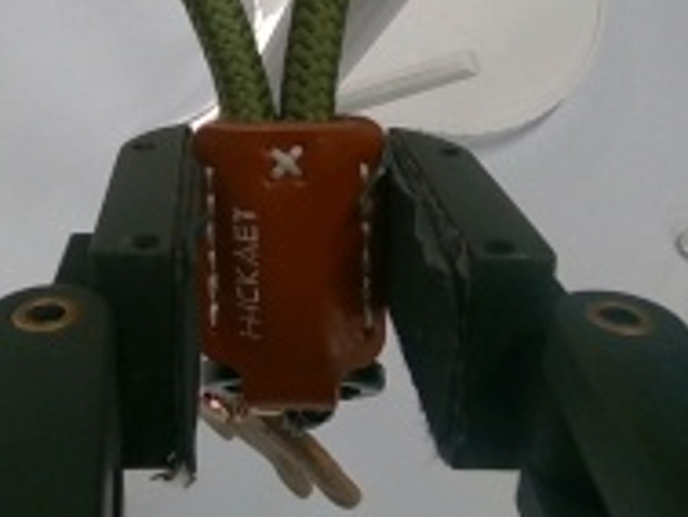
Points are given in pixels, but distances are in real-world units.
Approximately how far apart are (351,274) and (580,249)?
10.32 inches

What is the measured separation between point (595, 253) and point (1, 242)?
238 mm

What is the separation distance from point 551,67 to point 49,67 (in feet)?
0.675

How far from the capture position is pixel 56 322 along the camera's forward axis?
0.071 meters

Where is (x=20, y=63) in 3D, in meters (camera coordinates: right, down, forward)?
(-0.120, -0.072, 0.276)

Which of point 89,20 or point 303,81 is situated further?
point 89,20

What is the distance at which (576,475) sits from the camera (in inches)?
2.99

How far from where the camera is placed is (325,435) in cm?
29.0

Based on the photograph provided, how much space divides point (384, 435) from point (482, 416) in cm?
21.9

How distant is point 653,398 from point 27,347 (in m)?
0.053

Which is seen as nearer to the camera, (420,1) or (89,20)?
(89,20)

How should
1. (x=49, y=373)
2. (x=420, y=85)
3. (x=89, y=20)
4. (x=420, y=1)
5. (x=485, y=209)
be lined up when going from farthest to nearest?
(x=420, y=1), (x=89, y=20), (x=420, y=85), (x=485, y=209), (x=49, y=373)

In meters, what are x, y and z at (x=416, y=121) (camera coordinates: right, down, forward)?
(0.028, -0.054, 0.316)

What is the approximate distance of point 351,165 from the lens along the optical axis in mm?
98

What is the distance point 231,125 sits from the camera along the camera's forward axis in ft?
0.314

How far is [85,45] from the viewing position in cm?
28.6

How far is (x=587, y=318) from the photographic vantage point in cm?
7.9

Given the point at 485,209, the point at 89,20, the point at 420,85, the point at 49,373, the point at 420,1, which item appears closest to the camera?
the point at 49,373

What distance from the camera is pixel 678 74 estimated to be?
38.3 cm

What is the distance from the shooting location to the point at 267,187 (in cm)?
9.5

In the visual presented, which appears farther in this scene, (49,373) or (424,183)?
(424,183)

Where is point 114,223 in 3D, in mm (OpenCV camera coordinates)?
(-24, -4, 80)

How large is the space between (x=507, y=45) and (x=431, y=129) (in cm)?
5.5
